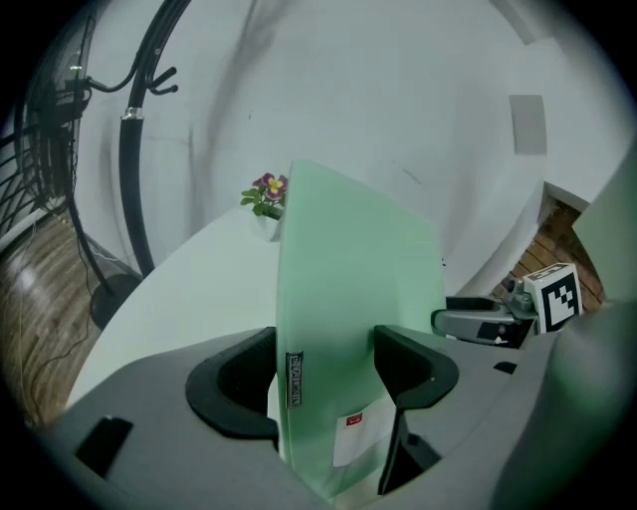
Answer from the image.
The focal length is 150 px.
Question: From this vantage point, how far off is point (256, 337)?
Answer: Maybe 8.6 centimeters.

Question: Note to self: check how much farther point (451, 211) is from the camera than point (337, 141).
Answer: Around 9.2 centimeters deeper.

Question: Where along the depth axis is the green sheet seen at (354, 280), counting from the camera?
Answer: About 11.5 centimeters.

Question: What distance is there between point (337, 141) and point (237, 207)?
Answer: ~33.8 centimeters

